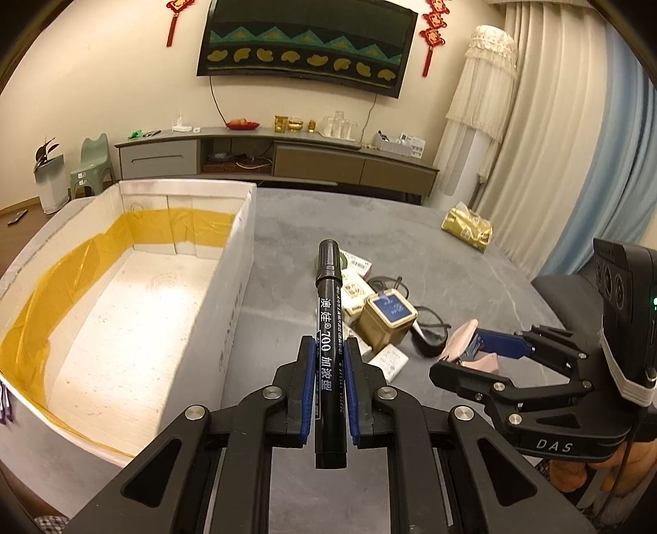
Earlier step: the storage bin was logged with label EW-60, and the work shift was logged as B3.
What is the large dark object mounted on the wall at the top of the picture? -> It is a flat-screen television.
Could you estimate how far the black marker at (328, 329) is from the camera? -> About 12.5 cm.
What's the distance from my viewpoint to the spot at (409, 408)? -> About 7.0 cm.
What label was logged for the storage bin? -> EW-60
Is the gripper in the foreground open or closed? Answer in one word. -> Closed
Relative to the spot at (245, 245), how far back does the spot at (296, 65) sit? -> About 93.6 cm.
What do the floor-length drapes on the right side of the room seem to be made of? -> They seem to be made of fabric.
